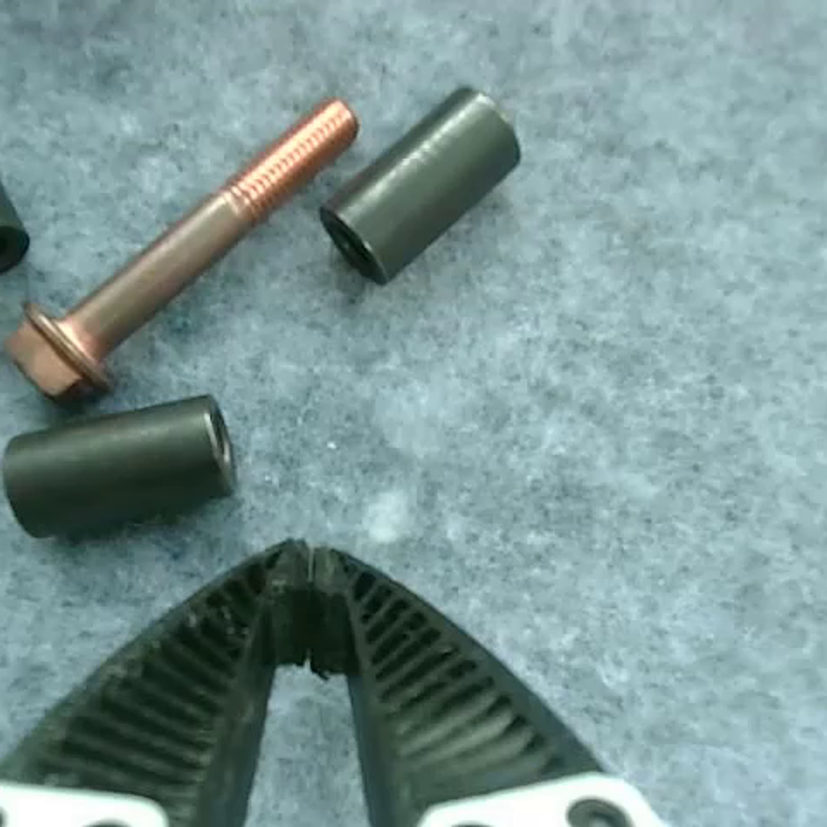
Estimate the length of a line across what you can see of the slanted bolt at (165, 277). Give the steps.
Real span ≈ 6.1 cm
Endpoints: (25, 374), (311, 178)
Span in pixels = √((311 - 25)² + (374 - 178)²) = 347 px
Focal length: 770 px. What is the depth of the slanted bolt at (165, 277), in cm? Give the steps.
Distance from the camera = focal length · real span / span in pixels = 770 · 6.1 / 347 = 13.5 cm
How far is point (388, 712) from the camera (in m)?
0.089
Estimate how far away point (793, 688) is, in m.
0.135
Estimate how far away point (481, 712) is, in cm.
8.9
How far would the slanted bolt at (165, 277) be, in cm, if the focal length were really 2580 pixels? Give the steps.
Distance from the camera = focal length · real span / span in pixels = 2580 · 6.1 / 347 = 45.4 cm
